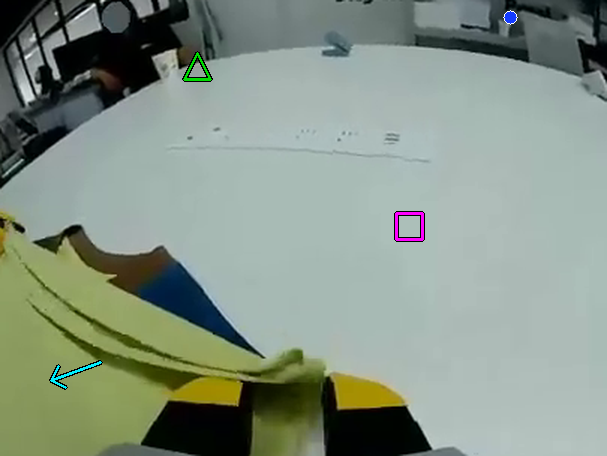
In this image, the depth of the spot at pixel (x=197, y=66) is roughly 846 millimeters.
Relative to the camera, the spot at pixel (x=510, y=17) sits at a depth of 1539 millimeters.
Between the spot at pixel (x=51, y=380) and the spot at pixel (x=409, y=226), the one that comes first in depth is the spot at pixel (x=51, y=380).
